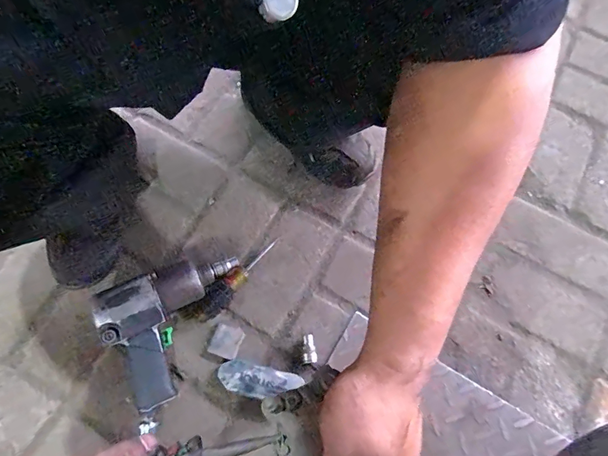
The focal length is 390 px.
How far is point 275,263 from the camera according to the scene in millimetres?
622

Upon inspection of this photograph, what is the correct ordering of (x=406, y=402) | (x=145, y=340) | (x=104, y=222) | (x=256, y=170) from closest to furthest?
(x=406, y=402) → (x=145, y=340) → (x=104, y=222) → (x=256, y=170)

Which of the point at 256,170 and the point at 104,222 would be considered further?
the point at 256,170

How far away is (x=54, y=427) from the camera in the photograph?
53.4cm

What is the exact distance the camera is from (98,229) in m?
0.584

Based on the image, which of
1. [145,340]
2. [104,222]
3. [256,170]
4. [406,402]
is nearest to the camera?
[406,402]

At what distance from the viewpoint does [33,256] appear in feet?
1.972

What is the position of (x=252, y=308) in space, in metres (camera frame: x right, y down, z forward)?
(-0.080, 0.123, 0.599)

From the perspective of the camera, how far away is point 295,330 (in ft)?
1.940

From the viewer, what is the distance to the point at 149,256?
61.0 centimetres

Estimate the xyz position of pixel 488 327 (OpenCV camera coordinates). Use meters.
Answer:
(0.284, 0.153, 0.600)

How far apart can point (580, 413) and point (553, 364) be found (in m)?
0.070

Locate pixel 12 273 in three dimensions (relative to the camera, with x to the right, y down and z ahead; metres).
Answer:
(-0.445, 0.069, 0.589)

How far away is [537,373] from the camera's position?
0.582 meters

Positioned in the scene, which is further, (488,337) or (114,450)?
(488,337)

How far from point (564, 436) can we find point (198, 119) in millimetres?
750

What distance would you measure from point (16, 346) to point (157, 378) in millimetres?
225

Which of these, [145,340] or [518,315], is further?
[518,315]

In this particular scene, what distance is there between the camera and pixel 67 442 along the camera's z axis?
0.525 meters

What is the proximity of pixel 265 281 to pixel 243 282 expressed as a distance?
0.039 meters

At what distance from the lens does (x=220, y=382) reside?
1.810ft

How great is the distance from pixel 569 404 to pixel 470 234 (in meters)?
0.505

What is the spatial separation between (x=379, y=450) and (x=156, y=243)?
488 mm
